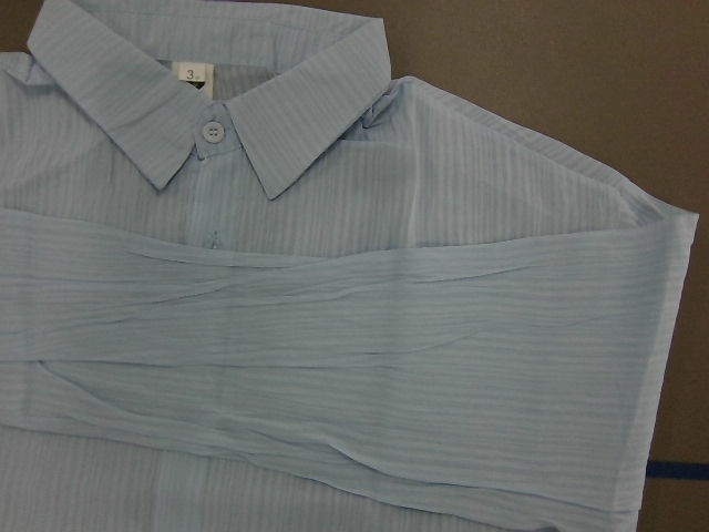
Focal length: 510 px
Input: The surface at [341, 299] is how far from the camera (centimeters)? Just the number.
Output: 30.1
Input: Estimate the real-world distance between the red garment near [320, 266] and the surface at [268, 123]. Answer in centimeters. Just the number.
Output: Not visible.
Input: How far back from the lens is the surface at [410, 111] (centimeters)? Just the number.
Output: 30.6
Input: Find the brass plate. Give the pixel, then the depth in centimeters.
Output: No brass plate in view.
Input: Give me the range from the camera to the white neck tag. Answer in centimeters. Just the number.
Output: 30.9
